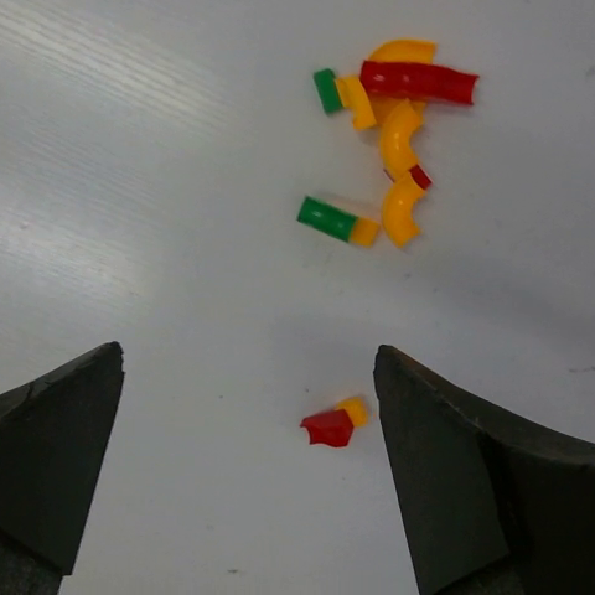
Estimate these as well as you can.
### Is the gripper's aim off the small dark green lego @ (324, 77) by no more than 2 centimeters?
No.

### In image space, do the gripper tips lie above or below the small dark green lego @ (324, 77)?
Below.

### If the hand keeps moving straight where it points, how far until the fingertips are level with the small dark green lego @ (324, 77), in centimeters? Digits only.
19.0

